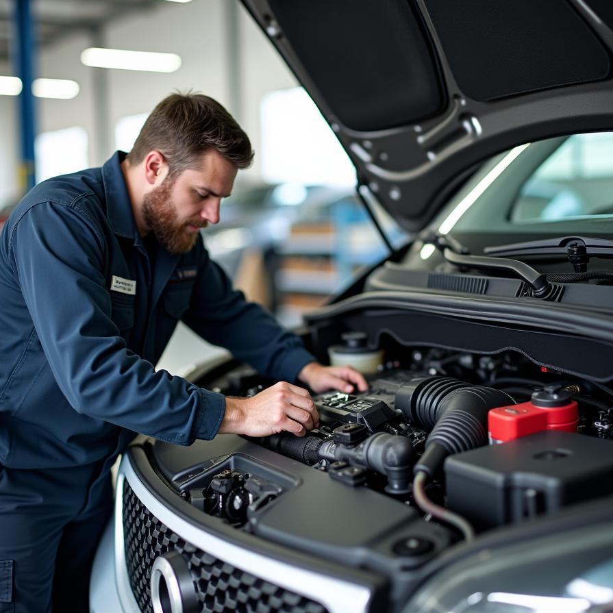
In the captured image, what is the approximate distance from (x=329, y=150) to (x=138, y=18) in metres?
4.91

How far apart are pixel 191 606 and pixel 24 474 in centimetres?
63

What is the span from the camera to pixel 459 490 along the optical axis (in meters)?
1.03

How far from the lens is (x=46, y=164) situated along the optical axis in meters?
17.9

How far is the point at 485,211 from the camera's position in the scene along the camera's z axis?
204cm

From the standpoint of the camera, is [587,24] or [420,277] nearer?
[587,24]

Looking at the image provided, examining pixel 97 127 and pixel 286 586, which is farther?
pixel 97 127

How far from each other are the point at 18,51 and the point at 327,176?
4.33 m

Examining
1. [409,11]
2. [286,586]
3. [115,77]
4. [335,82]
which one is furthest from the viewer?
[115,77]

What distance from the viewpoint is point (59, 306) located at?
53.6 inches

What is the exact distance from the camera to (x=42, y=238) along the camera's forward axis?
142cm

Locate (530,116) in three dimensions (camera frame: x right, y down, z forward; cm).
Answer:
(50, -42, 161)

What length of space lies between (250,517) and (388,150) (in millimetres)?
1196

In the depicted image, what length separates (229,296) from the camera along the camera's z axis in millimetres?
2024

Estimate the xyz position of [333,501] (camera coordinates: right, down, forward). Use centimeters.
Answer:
(4, 30, 109)

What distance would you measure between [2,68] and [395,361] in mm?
17895

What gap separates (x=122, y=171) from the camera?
1.69m

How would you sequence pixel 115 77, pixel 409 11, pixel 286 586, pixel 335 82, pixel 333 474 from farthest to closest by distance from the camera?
pixel 115 77 → pixel 335 82 → pixel 409 11 → pixel 333 474 → pixel 286 586

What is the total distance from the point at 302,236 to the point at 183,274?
15.5 ft

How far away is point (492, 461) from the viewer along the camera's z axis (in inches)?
40.3

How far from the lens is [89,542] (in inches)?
66.6

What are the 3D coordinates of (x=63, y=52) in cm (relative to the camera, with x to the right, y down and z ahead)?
(-497, -519, 1502)
